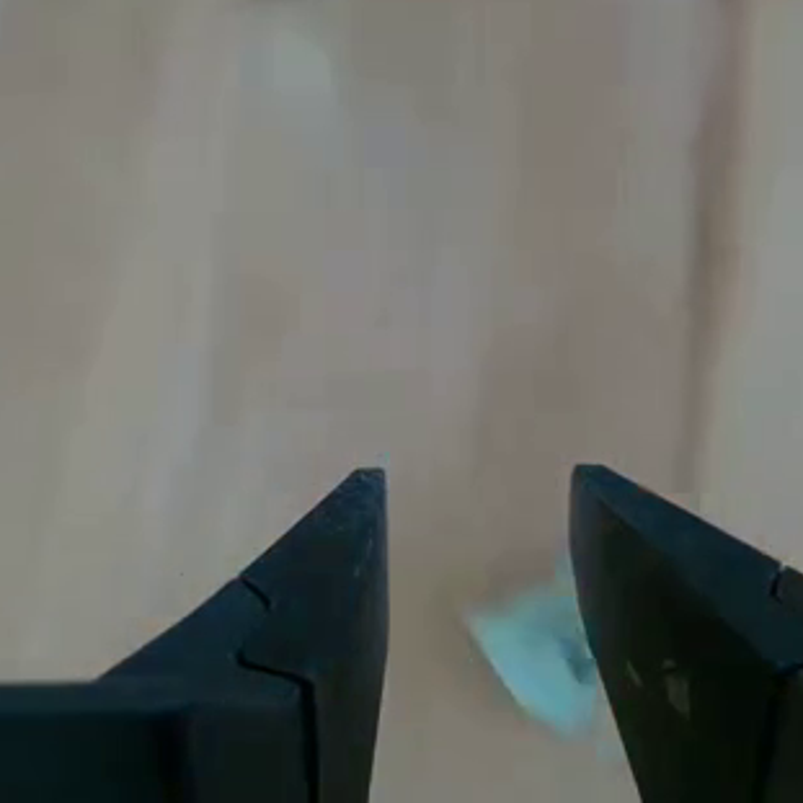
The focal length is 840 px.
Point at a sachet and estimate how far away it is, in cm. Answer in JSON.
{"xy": [538, 646], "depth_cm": 18.2}
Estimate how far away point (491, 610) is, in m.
0.185
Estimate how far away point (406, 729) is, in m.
0.178
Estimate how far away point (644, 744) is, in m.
0.083
